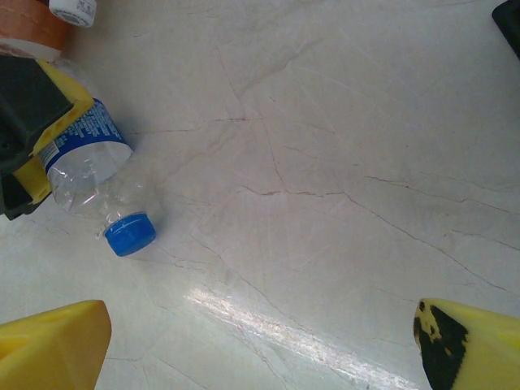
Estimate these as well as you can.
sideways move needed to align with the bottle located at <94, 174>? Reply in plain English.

I'd say 4.5 inches to the left.

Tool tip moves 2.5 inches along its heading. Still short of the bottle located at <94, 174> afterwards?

yes

